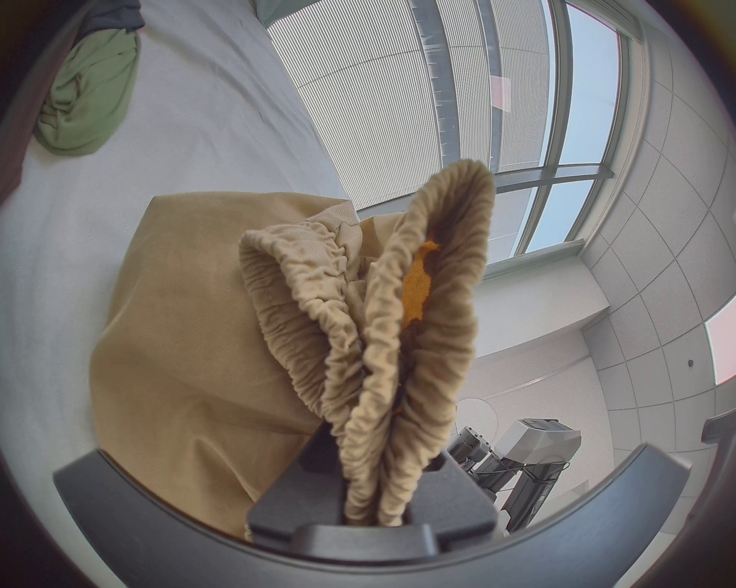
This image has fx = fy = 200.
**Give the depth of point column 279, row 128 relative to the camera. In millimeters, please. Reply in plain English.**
The camera is 376mm from point column 279, row 128.

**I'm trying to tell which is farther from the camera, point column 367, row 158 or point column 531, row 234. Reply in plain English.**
Point column 531, row 234 is the more distant one.

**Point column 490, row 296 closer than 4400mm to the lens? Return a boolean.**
true

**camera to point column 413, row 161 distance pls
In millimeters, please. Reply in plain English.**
That's 1114mm.

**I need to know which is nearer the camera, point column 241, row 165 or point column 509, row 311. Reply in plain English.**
I'd say point column 241, row 165.

